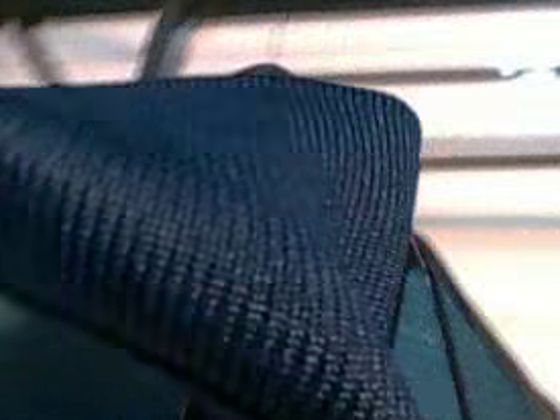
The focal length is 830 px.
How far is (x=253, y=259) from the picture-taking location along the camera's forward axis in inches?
2.45

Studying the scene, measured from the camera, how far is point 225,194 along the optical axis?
2.55 inches

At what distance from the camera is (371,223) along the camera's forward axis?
0.079 m

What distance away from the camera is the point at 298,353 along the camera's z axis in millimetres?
62

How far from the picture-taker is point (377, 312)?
72mm
